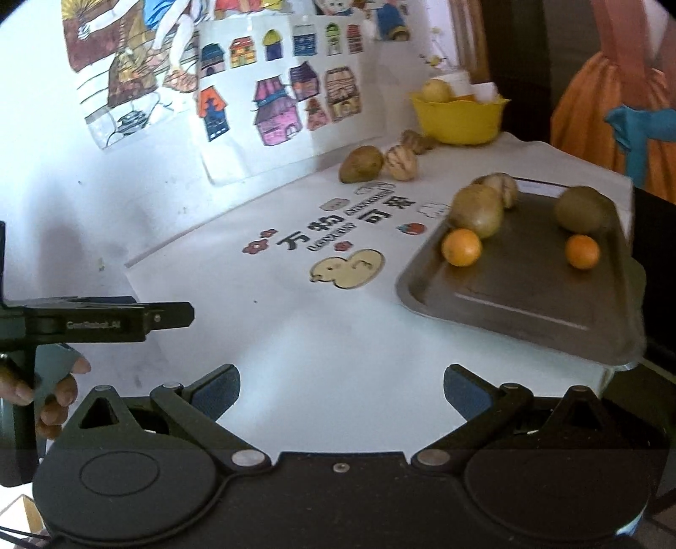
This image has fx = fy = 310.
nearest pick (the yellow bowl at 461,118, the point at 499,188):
point at 499,188
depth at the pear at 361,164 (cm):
43.7
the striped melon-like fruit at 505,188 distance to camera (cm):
31.8
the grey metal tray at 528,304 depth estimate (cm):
21.8
